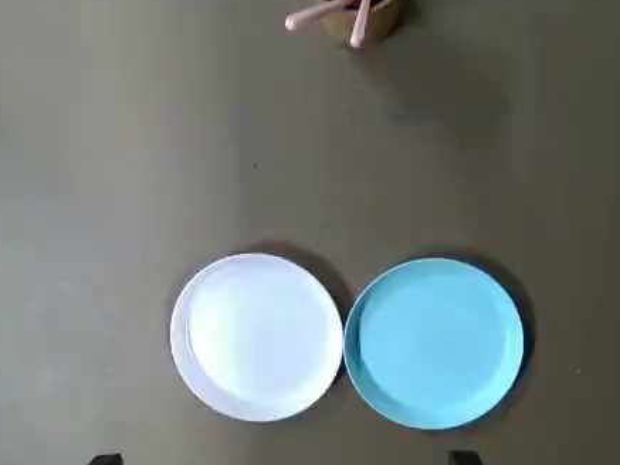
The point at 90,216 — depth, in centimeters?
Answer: Roughly 59.6 centimeters
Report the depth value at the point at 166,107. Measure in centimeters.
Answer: Roughly 57.3 centimeters
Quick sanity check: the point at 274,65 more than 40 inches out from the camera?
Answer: No
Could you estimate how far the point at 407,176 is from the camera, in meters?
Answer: Roughly 0.557 meters
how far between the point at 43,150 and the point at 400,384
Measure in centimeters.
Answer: Roughly 45.6 centimeters
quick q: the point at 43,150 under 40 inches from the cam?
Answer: Yes
